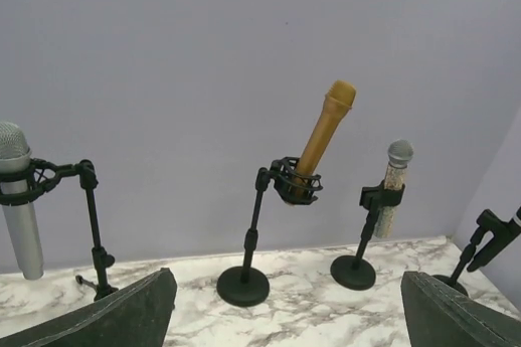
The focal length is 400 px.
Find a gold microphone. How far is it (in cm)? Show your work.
Position in the image: (339, 99)
Edge pixels: (307, 175), (346, 82)
Apparent size = √((346 - 307)² + (175 - 82)²) = 101 px
Real size ≈ 16.9 cm
Distance = focal length · real size / apparent size = 400 · 16.9 / 101 = 66.9 cm
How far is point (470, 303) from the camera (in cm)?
10.8
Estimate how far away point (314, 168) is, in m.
0.71
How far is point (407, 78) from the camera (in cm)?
81.4
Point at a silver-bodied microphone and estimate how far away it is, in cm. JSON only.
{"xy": [399, 152], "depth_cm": 76.1}
